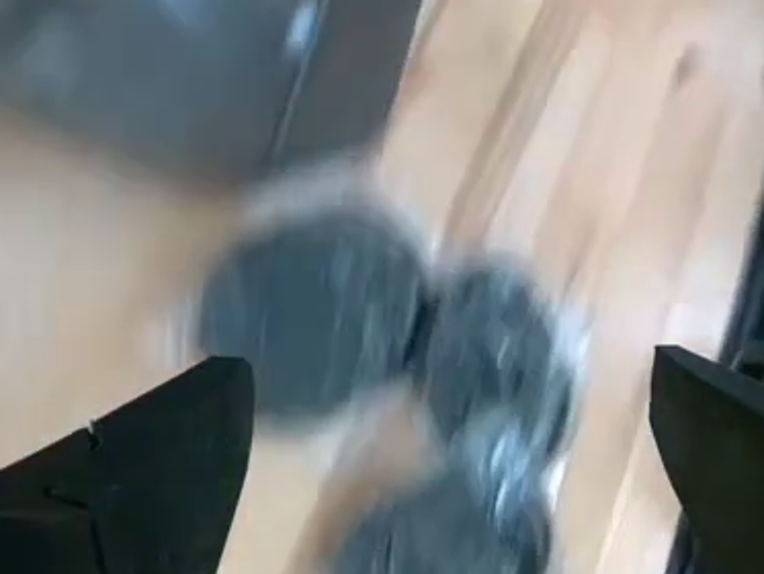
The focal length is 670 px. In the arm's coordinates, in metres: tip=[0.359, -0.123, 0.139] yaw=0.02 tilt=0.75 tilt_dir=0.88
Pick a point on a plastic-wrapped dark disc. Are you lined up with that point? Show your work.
Plastic-wrapped dark disc: pixel (312, 298)
Where the gripper would land if lowered straight down: (199, 378)
Error right in the picture: about 0.037 m
Error up in the picture: about 0.029 m
Picture right, in the arm's axes = (cos(yaw), sin(yaw)) = (cos(0.02), sin(0.02)) = (1.000, 0.020)
Picture up, in the arm's axes = (-sin(yaw), cos(yaw)) = (-0.020, 1.000)
Move = error right * picture right + error up * picture up = 0.037 * (1.000, 0.020) + 0.029 * (-0.020, 1.000) = (0.036, 0.030) m
Target = tip + move = (0.359, -0.123) + (0.036, 0.030) = (0.395, -0.093) m
Distance to move = sqrt(0.036^2 + 0.030^2) = 0.047 m
Lined up (within 0.02 m)? 0.047 >= 0.02, so no
